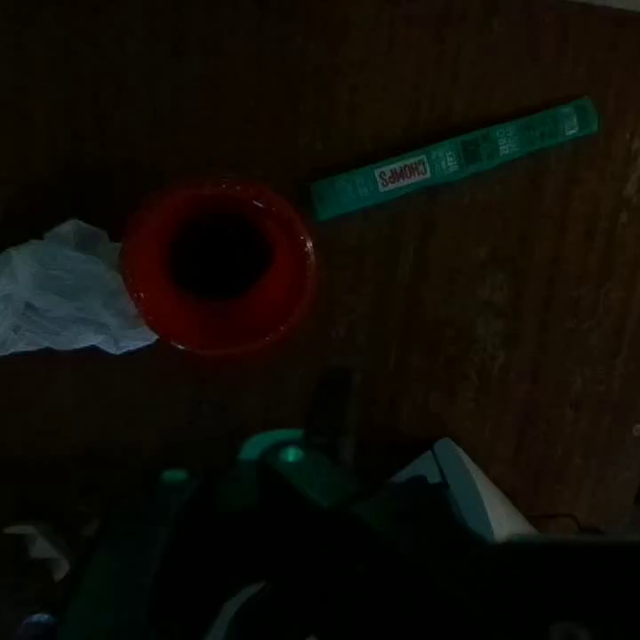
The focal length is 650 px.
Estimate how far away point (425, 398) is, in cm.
65.8
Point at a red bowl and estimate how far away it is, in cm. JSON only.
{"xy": [217, 266], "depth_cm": 55.7}
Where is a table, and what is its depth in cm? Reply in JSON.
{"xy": [541, 292], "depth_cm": 63.9}
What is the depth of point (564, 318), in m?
0.66
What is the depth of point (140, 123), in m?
0.50
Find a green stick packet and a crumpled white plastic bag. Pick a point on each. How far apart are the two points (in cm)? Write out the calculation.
Green stick packet: at (457, 157), depth ~ 55.3 cm
Crumpled white plastic bag: at (52, 292), depth ~ 52.1 cm
Offset across the image ~ 34.6 cm
Depth offset = 55.3 - 52.1 = 3.2 cm
Total distance = sqrt(offset across the image**2 + depth offset**2) = sqrt(34.6**2 + 3.2**2) = 34.7 cm
